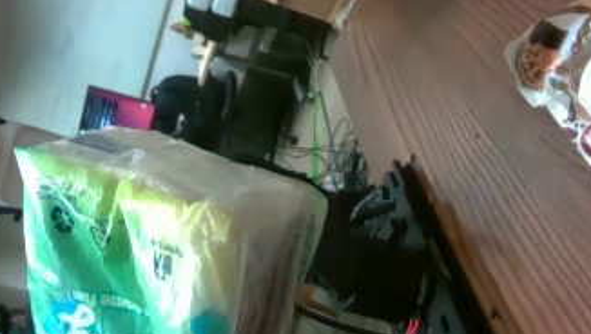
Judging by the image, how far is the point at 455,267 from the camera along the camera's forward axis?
479mm

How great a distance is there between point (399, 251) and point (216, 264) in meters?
0.41

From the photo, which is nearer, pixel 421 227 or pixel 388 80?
pixel 421 227

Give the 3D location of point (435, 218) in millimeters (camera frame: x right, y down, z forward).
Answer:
(119, 45, 530)

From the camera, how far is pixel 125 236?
93mm

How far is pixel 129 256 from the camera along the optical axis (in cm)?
9.4

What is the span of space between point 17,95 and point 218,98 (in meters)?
1.60

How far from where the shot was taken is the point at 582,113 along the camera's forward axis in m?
0.35

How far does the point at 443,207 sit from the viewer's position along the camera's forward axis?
0.52m

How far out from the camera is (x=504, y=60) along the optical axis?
50.9 centimetres

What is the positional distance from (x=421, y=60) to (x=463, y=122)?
141 mm

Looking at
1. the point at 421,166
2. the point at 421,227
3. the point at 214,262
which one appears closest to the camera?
the point at 214,262

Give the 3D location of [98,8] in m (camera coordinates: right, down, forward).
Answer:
(-1.312, -1.059, 3.785)

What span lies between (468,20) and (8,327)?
1.30 meters

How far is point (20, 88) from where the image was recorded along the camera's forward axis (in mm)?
3914

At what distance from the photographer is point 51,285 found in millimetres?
100

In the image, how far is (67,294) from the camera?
0.329ft

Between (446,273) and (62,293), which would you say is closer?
(62,293)

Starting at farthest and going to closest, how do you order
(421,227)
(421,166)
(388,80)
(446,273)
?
1. (388,80)
2. (421,166)
3. (421,227)
4. (446,273)

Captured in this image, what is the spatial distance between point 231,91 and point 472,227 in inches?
118.26

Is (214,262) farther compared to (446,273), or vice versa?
(446,273)

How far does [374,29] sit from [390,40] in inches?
2.73

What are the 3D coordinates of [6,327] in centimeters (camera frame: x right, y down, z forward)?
(-71.9, 40.1, 137.2)
